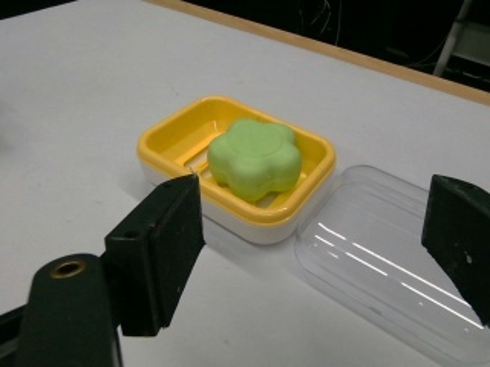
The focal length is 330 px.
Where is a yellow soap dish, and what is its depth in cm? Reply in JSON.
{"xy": [161, 136], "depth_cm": 25.1}
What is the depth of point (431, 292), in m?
0.20
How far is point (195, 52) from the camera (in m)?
0.42
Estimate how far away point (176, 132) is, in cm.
26.3
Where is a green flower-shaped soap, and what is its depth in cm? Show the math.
Location: (254, 156)
Endpoints: (210, 172), (296, 144)
Span in the image = √((296 - 210)² + (172 - 144)²) = 90 px
True span ≈ 6.2 cm
Distance from the camera = focal length × true span / span in the image = 330 × 6.2 / 90 = 22.7 cm
